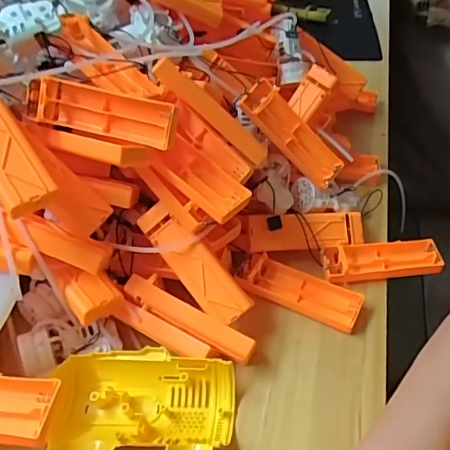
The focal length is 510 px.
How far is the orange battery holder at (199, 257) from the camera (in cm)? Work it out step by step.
Edges: (148, 210), (238, 318)
True size: about 10.9 cm
Size in the image = sqrt((238 - 148)^2 + (318 - 210)^2) = 141 px
Depth = focal length * true size / size in the image = 510 * 10.9 / 141 = 39.4 cm
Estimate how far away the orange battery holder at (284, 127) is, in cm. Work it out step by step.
Edges: (250, 89), (332, 181)
True size: about 11.2 cm
Size in the image = sqrt((332 - 250)^2 + (181 - 89)^2) = 123 px
Depth = focal length * true size / size in the image = 510 * 11.2 / 123 = 46.4 cm
